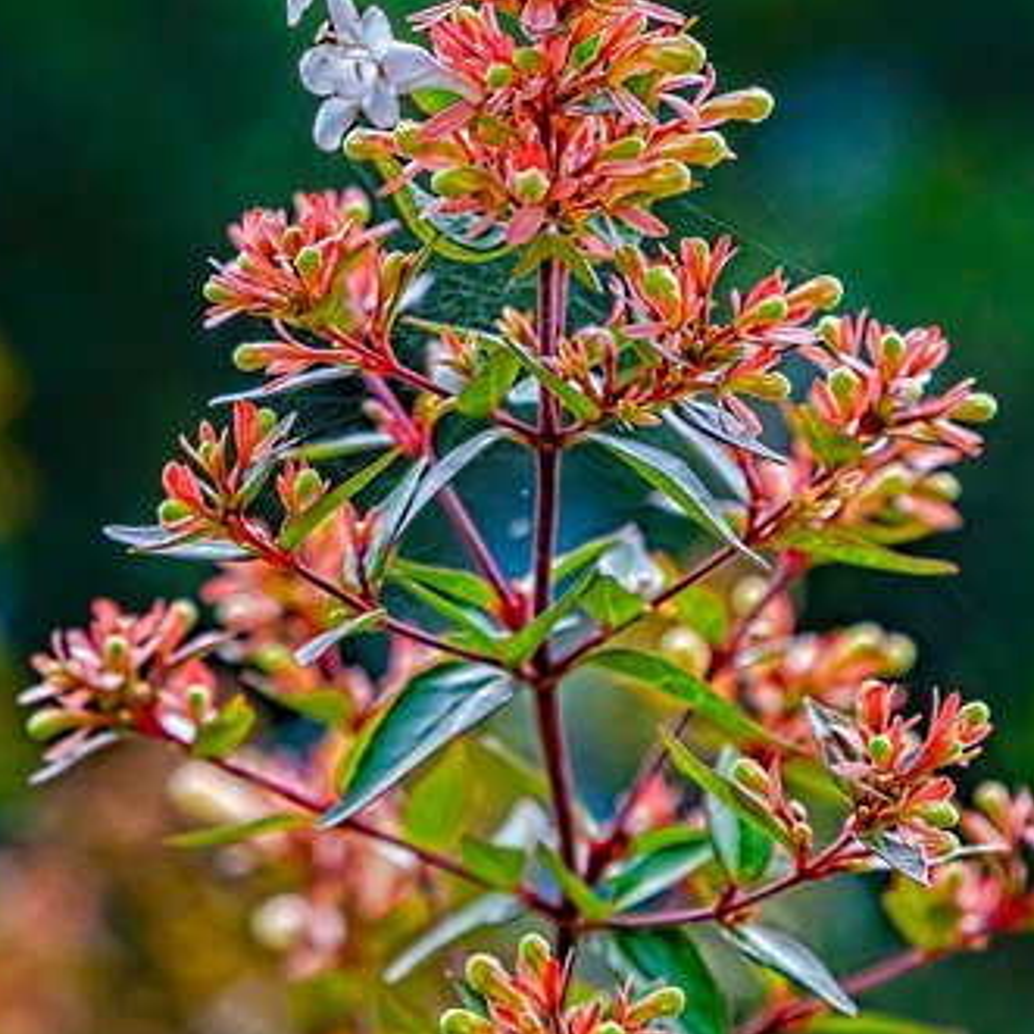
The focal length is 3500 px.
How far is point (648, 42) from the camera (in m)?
0.301
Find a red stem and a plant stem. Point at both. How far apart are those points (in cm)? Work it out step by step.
Red stem: pixel (382, 835), depth ~ 34.1 cm
Plant stem: pixel (545, 585), depth ~ 32.1 cm
Difference in the image plane ~ 2.9 cm
Depth difference = 34.1 - 32.1 = 2.0 cm
Total distance = sqrt(difference in the image plane**2 + depth difference**2) = sqrt(2.9**2 + 2.0**2) = 3.5 cm
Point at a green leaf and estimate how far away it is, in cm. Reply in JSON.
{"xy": [420, 729], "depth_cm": 32.0}
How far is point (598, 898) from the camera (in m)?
0.338
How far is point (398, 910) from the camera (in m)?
0.394
